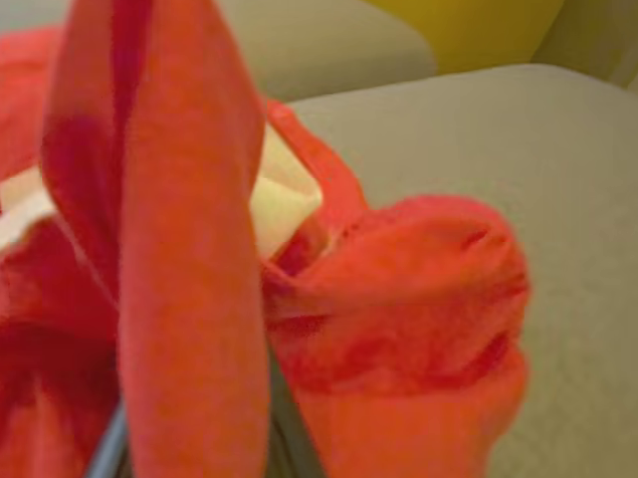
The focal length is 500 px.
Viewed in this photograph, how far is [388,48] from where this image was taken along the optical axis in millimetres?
703

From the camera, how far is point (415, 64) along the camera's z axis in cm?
74.7

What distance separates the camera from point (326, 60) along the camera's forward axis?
62.7 cm

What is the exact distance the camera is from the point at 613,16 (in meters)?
1.149

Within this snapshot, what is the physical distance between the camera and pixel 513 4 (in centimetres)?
102.6

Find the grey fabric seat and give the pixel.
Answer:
[615,258]

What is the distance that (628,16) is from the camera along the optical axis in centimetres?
113.6

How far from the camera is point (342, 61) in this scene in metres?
0.645

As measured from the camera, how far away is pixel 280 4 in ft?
2.214
